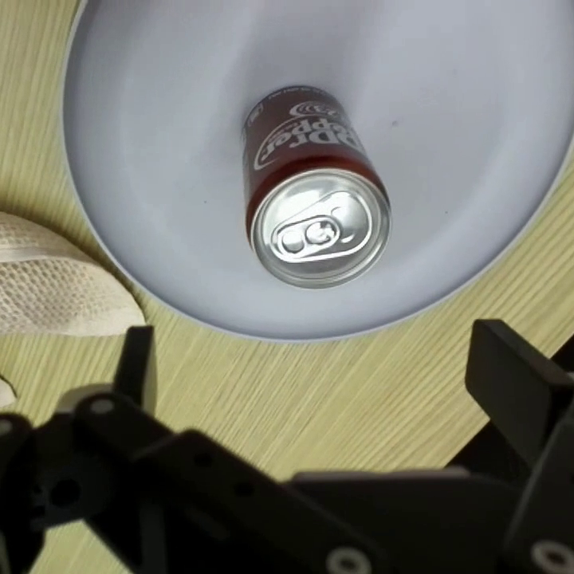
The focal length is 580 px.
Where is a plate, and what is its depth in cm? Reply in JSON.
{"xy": [454, 74], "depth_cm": 29.3}
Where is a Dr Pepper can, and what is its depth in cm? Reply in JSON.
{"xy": [316, 190], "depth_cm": 21.8}
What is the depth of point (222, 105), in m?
0.305
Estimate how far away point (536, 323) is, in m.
0.385
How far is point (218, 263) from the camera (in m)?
0.357
